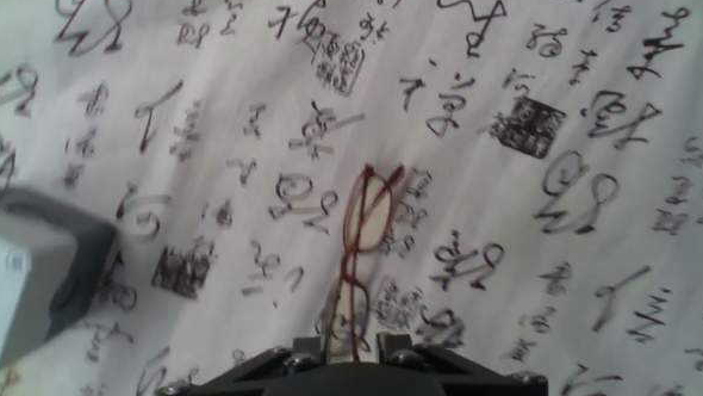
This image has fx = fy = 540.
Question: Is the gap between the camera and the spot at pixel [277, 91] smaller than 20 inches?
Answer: yes

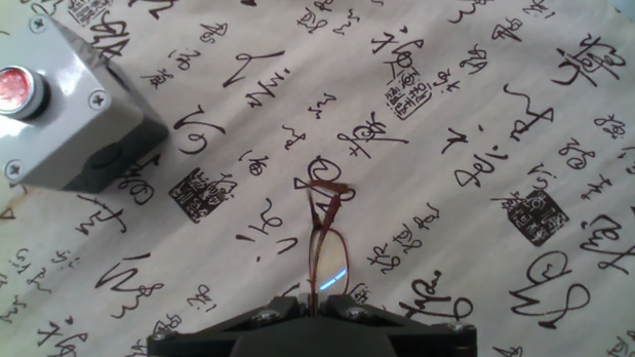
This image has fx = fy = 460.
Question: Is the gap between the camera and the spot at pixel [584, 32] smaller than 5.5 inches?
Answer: no

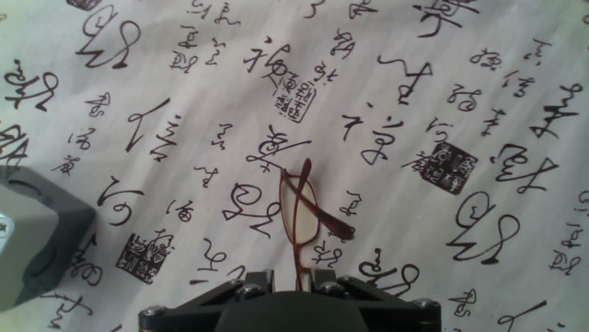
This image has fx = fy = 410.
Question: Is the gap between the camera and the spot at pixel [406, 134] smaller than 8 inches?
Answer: no

